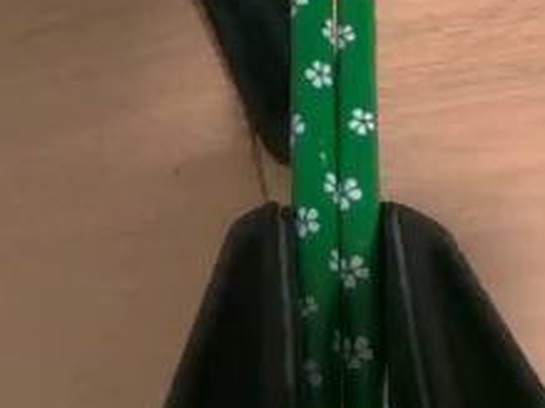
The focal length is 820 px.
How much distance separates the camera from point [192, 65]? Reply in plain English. Somewhere near 6.8 inches.
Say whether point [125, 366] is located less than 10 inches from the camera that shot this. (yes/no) Yes.
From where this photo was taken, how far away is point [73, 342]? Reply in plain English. Maybe 6.2 inches.
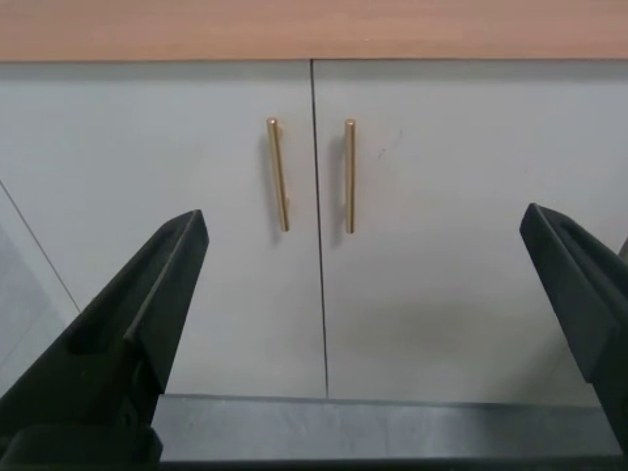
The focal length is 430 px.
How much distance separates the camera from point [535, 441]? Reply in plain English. Somewhere near 31.7 inches.
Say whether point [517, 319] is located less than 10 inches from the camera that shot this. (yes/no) No.
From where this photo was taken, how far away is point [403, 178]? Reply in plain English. Maybe 18.3 inches.
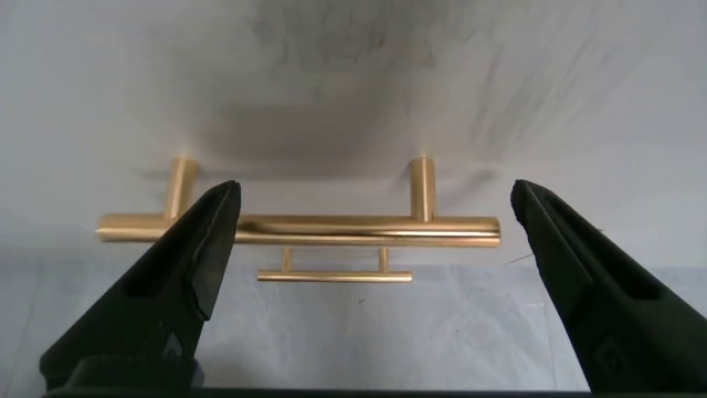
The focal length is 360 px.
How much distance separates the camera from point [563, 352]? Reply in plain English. Somewhere near 18.2 inches.
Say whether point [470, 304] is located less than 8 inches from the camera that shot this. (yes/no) No.
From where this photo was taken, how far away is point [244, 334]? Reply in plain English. Maybe 19.1 inches.
